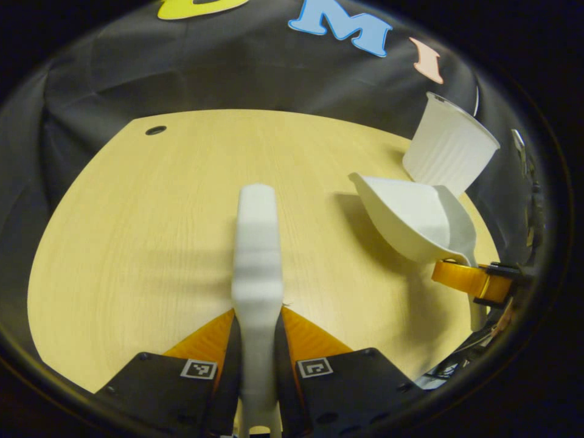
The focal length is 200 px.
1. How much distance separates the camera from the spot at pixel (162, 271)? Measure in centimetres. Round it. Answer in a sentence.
Along the camera's viewing axis, the spot at pixel (162, 271) is 17 centimetres out.
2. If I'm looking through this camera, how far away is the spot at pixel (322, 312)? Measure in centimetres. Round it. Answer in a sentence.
The camera is separated from the spot at pixel (322, 312) by 19 centimetres.
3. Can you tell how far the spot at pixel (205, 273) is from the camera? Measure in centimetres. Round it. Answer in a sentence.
The spot at pixel (205, 273) is at a depth of 19 centimetres.
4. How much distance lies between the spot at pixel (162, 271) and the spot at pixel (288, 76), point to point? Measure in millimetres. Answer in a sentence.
The distance separating the spot at pixel (162, 271) and the spot at pixel (288, 76) is roughly 672 millimetres.
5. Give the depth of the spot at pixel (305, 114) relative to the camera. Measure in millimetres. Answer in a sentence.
The range from the camera to the spot at pixel (305, 114) is 593 millimetres.
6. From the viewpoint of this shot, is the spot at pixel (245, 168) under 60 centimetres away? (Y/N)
Y
